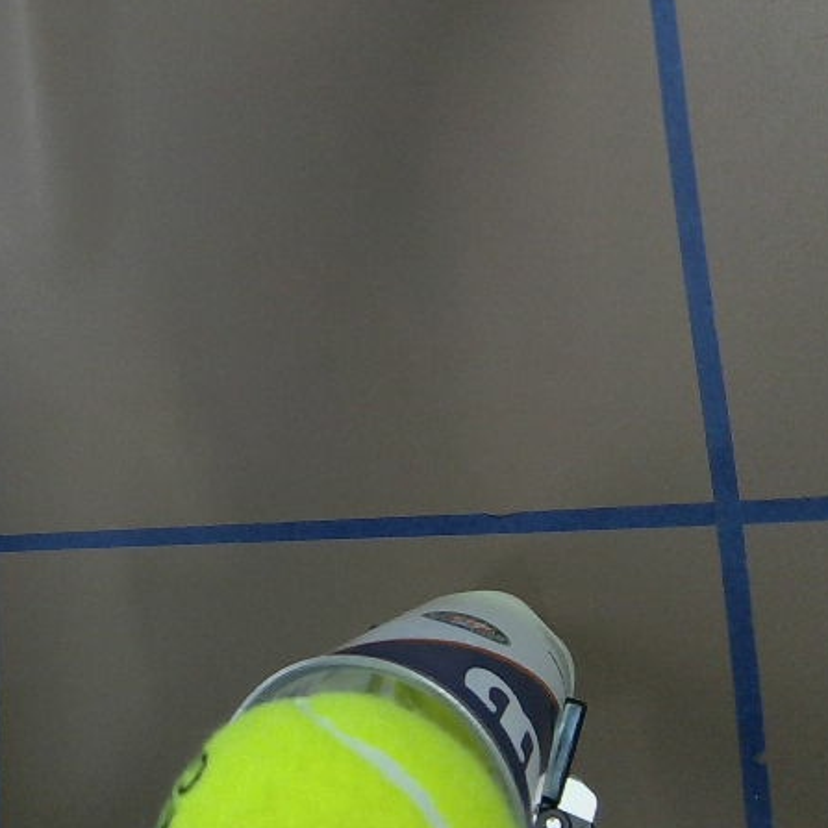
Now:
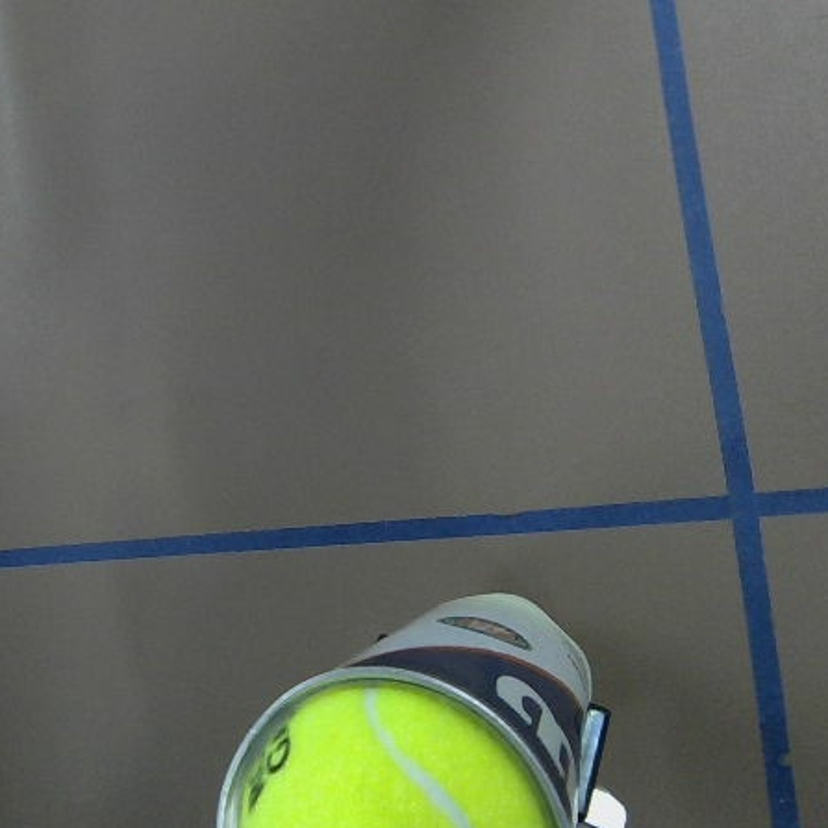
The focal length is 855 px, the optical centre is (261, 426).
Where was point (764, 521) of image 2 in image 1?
[747, 528]
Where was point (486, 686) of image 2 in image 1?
[455, 676]
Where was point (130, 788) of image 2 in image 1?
[136, 764]
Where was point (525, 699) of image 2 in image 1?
[493, 689]
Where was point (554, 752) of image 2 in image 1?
[516, 740]
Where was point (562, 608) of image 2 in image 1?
[551, 606]
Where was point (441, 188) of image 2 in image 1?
[447, 197]
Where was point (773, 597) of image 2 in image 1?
[753, 601]
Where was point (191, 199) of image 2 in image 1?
[206, 201]
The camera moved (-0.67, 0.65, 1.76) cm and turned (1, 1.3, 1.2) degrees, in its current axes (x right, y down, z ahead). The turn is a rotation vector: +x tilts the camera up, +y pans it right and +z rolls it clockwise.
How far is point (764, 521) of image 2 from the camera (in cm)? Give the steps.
Same point in image 1: (747, 528)
Lens distortion: small
With the camera's turn undone = (747, 528) rotated by (-1, -1.3, -1.2) degrees = (725, 532)
Shift in x = 725 - 764 = -39 px
Pixels from centre = 725 - 261 = 464 px
Depth = (focal length · move right - pixels from centre · move ahead) / shift = (855 · (-0.67) - 464 · 1.76) / (-39) = (-572.85 - 816.64) / (-39) = -1389.49 / (-39) = 35.6 cm
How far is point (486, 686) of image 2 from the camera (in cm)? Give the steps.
Same point in image 1: (455, 676)
Lens distortion: small
With the camera's turn undone = (455, 676) rotated by (-1, -1.3, -1.2) degrees = (441, 687)
Shift in x = 441 - 486 = -45 px
Pixels from centre = 441 - 261 = 180 px
Depth = (focal length · move right - pixels from centre · move ahead) / shift = (855 · (-0.67) - 180 · 1.76) / (-45) = (-572.85 - 316.8) / (-45) = -889.65 / (-45) = 19.8 cm
